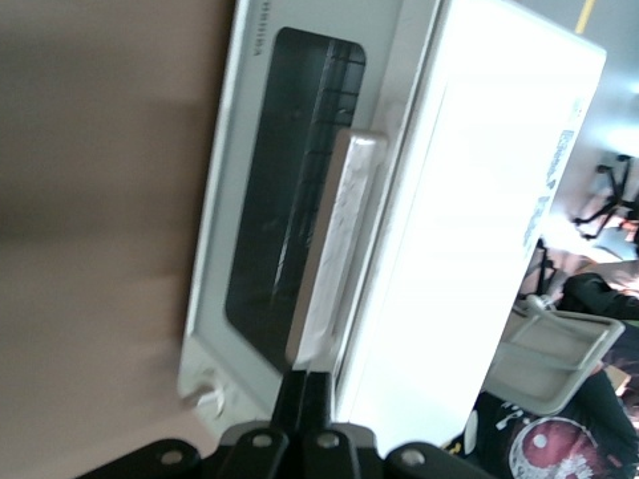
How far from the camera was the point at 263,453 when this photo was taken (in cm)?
10.6

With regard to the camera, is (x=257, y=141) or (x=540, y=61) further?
(x=257, y=141)

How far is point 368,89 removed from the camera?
270mm

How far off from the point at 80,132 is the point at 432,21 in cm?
24.4

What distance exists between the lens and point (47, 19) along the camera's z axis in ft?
1.010

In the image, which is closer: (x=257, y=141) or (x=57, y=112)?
(x=57, y=112)

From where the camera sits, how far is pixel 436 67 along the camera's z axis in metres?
0.239

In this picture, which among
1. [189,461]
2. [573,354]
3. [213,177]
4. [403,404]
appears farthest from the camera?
[573,354]

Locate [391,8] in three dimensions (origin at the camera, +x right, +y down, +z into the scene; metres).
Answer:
(0.037, -0.118, 0.254)

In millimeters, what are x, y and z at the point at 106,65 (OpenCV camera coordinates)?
(-141, -116, 341)

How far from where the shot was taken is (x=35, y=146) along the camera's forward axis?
0.335 meters

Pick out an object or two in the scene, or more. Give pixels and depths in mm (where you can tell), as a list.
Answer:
- oven knob (210,398): 410 mm
- oven door (273,202)

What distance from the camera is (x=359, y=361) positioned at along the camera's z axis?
0.996ft

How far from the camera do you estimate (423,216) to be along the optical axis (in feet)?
0.926

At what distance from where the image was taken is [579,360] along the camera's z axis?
1.363 meters

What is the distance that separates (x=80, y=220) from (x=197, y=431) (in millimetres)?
286

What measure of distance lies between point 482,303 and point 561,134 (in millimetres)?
138

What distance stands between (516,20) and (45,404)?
436 millimetres
